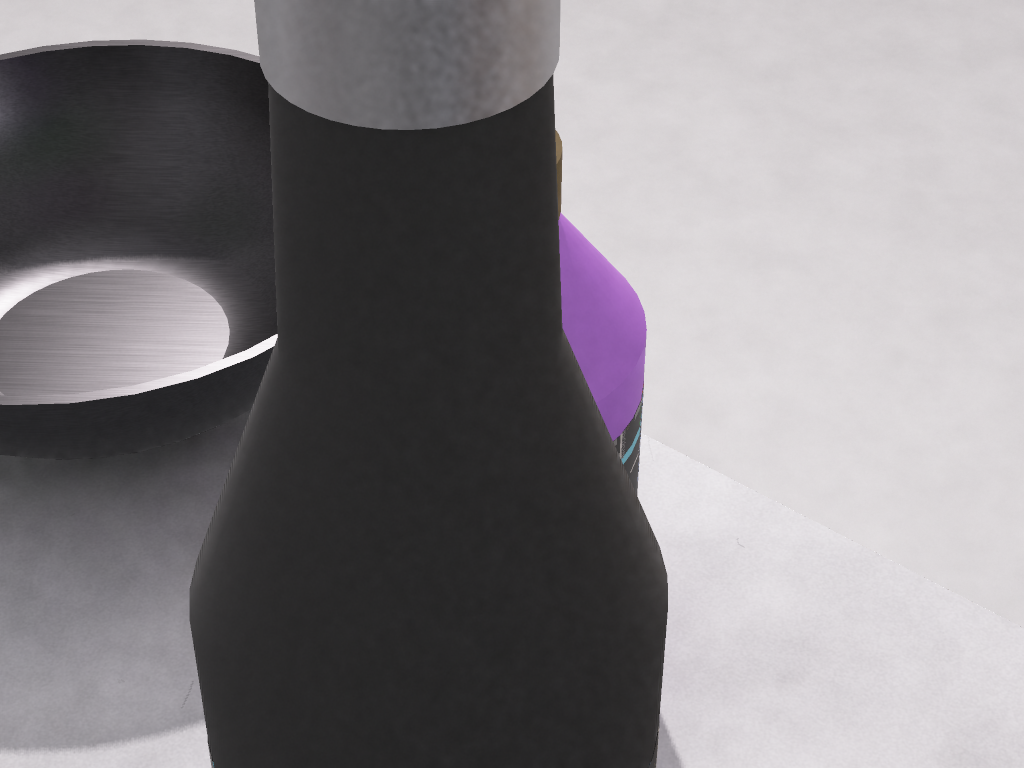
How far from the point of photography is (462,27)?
0.173 metres

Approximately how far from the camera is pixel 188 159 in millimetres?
525

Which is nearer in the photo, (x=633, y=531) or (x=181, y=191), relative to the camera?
(x=633, y=531)

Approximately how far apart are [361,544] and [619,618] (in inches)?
1.36

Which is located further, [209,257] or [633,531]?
[209,257]

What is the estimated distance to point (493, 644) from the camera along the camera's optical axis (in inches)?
8.35

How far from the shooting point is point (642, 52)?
5.981 feet

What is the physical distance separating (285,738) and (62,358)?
285 mm

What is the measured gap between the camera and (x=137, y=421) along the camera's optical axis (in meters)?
0.415

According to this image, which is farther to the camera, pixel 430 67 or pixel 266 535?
pixel 266 535

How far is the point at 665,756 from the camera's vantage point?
0.393 metres

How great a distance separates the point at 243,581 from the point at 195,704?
0.632 feet

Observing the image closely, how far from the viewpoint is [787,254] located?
157.1 centimetres

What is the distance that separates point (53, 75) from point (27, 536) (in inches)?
5.65

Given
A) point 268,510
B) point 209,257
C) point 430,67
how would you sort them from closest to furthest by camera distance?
1. point 430,67
2. point 268,510
3. point 209,257

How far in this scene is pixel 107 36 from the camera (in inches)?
72.61

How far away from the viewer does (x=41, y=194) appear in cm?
52.2

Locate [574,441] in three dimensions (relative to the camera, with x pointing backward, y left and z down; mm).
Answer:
(-213, -7, 6)

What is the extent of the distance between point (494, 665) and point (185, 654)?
214 millimetres

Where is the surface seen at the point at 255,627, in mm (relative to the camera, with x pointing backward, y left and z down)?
(-218, 29, 28)

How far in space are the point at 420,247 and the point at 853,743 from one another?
239 mm

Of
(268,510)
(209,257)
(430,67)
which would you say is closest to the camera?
(430,67)

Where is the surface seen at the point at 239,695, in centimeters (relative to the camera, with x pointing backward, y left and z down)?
(-22.3, 3.2, 3.6)
